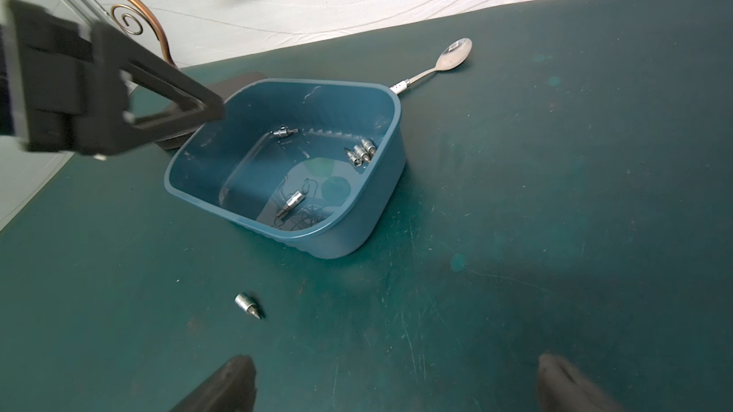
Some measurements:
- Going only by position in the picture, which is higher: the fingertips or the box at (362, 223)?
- In the picture, the box at (362, 223) appears higher than the fingertips.
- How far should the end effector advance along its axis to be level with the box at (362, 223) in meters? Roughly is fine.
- 0.16 m along the approach axis.
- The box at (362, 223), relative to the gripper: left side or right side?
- It's left for the box at (362, 223).
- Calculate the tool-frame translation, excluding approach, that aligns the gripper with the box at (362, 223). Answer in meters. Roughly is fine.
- Go 0.02 m to the left and 0.04 m down.
